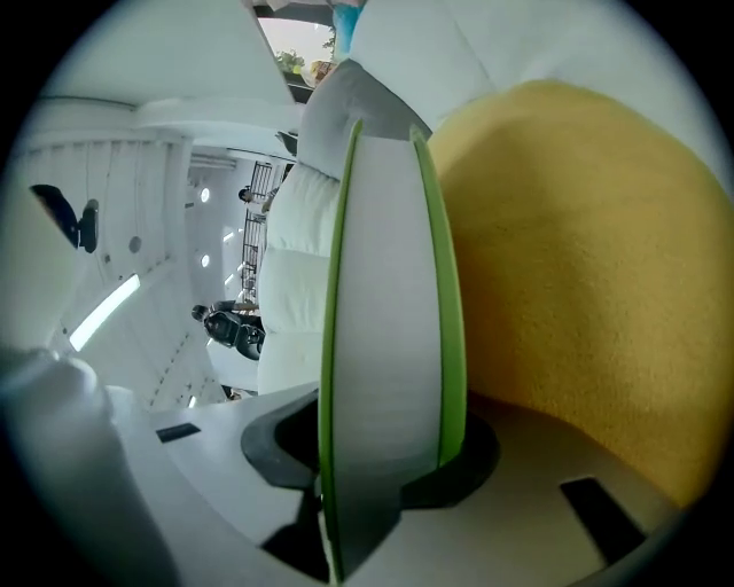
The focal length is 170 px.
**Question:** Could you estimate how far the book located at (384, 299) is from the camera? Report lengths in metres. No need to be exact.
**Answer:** 0.07 m

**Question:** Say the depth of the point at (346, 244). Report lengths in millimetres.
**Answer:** 71 mm

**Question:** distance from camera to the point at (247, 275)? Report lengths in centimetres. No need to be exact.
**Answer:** 670 cm

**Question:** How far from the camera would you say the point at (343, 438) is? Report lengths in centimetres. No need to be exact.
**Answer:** 5 cm

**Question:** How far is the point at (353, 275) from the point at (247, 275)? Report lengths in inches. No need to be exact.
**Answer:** 339 in

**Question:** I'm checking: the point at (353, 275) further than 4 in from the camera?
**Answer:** No

